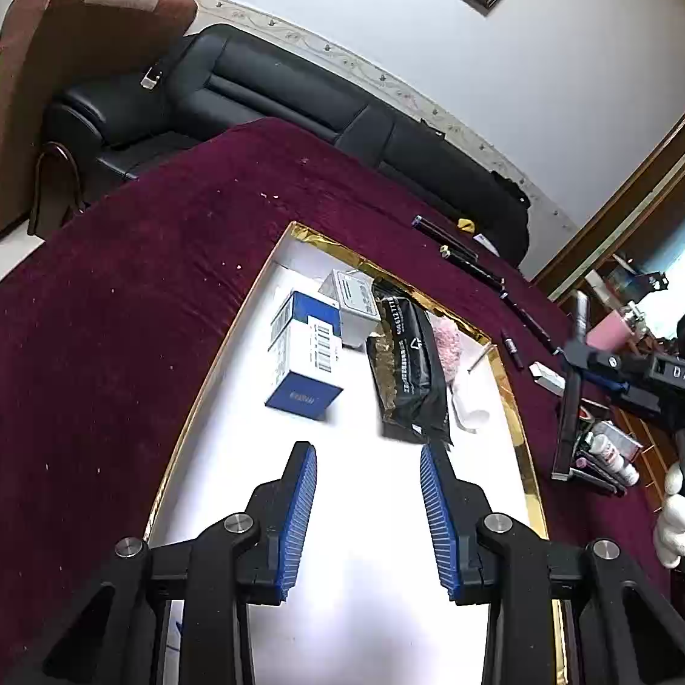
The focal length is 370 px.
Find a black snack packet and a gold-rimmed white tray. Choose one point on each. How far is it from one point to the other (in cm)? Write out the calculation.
Black snack packet: at (404, 363), depth ≈ 26.9 cm
Gold-rimmed white tray: at (367, 648), depth ≈ 14.3 cm
Difference across the image ≈ 14.2 cm
Depth difference = 26.9 - 14.3 = 12.6 cm
Total distance = sqrt(difference across the image^2 + depth difference^2) = sqrt(14.2^2 + 12.6^2) = 19.0 cm
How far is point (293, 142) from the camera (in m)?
0.543
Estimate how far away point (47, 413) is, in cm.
12.4
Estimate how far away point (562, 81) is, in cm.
123.2
